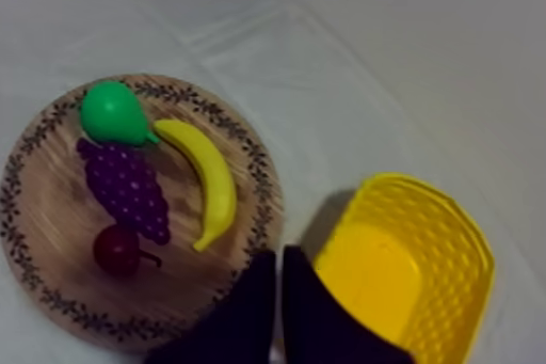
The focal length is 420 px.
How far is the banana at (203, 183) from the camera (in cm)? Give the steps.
Real size ≈ 12.5 cm
Edges: (182, 122), (220, 234)
Size in the image = sqrt((220 - 182)^2 + (234 - 122)^2) = 118 px
Distance = focal length * real size / size in the image = 420 * 12.5 / 118 = 44.5 cm
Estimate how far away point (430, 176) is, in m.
0.548
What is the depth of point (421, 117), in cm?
58.0
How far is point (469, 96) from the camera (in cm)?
51.6
